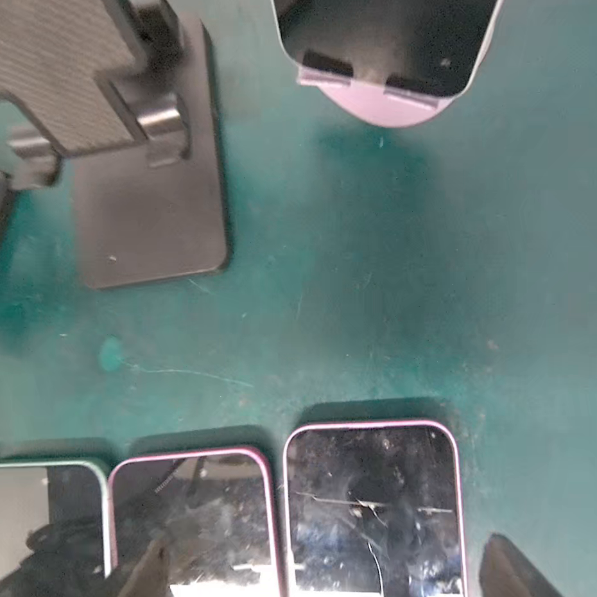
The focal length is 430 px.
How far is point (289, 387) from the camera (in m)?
0.19
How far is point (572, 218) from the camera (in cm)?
18.3
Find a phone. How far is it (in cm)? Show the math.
Location: (375, 565)
Edge pixels: (286, 575), (465, 564)
Span in pixels = sqrt((465 - 286)^2 + (575 - 564)^2) = 179 px
Real span: about 7.4 cm
Distance from the camera = focal length * real span / span in pixels = 430 * 7.4 / 179 = 17.8 cm
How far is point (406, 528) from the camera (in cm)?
17.8
